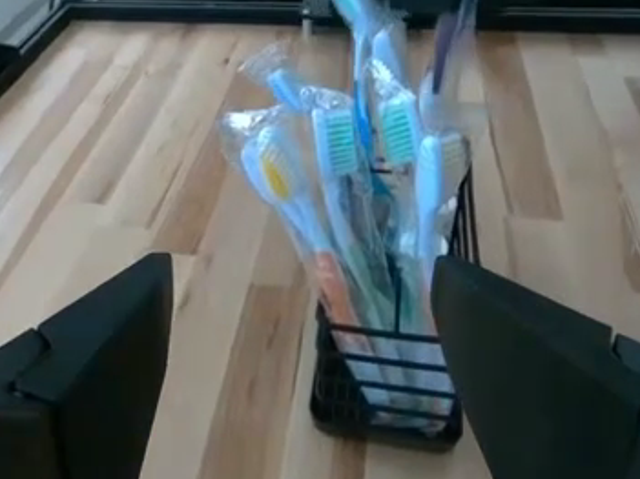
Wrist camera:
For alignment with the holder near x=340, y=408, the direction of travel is right.
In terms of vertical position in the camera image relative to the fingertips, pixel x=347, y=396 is further down.
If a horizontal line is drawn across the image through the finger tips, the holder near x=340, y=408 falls below it.
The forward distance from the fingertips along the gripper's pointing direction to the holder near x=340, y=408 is 6.3 in.
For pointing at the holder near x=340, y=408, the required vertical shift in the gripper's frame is down.
